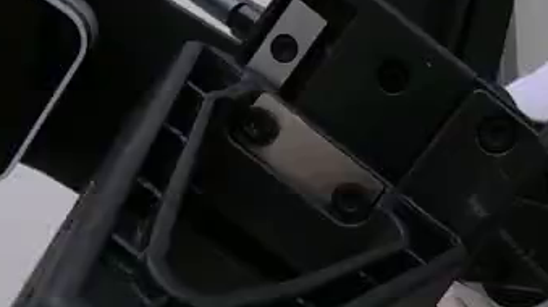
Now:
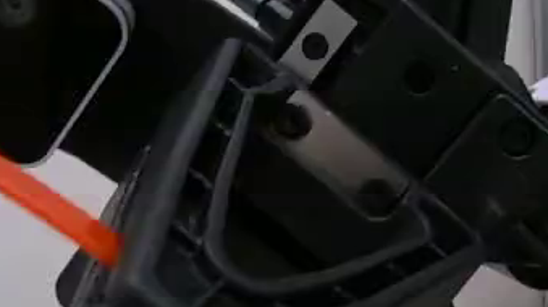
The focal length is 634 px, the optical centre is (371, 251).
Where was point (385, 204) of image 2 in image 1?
moved
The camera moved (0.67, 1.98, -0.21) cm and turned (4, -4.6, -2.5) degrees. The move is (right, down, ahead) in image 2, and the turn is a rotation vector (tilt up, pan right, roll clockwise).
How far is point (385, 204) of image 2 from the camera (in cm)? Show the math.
Match in image 1: it moved, so can't triangulate
Estimated depth: about 12.7 cm
